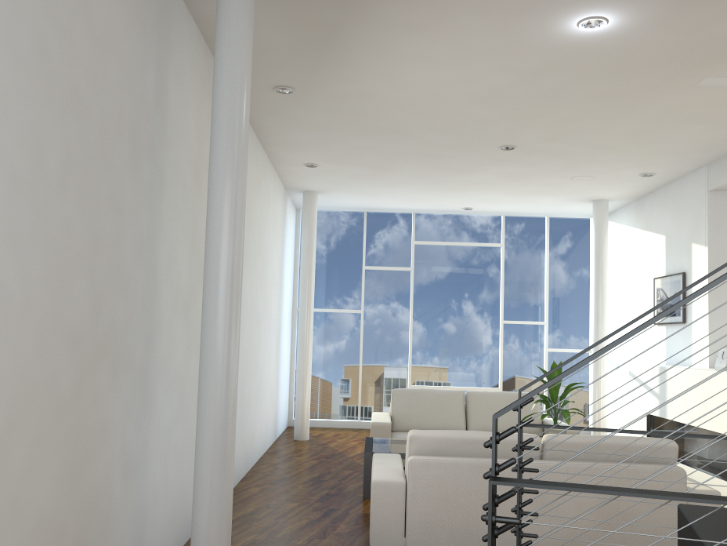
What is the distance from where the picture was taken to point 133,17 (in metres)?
2.37

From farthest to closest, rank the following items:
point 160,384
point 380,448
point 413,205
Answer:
1. point 413,205
2. point 380,448
3. point 160,384

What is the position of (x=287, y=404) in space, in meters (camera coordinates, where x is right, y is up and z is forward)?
(-0.82, -1.41, 7.44)

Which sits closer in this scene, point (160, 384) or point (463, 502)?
point (160, 384)

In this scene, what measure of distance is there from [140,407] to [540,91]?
8.99 ft

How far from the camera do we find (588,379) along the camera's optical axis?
7.68 m

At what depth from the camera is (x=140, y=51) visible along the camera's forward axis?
2.45 metres

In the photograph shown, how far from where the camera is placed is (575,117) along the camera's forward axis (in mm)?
4358

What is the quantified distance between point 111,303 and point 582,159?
13.5 feet

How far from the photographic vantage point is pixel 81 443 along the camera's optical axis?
2018 mm

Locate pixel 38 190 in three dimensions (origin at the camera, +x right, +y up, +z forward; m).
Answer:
(-0.81, 0.20, 1.72)

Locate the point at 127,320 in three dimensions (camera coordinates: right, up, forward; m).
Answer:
(-0.81, -0.16, 2.38)

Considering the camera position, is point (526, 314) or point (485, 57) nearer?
point (485, 57)

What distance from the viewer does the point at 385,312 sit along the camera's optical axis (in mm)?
7750

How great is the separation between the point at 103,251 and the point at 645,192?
5506 mm

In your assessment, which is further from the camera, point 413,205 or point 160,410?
point 413,205

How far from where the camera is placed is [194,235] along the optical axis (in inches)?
129

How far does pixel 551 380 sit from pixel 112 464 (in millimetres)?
1519

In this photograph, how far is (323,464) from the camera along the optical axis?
541 centimetres

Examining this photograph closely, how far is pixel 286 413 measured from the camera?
7390 millimetres

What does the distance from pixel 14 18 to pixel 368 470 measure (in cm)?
335

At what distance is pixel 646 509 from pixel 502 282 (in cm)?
470

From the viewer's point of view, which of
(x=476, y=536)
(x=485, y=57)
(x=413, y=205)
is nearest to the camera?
(x=476, y=536)
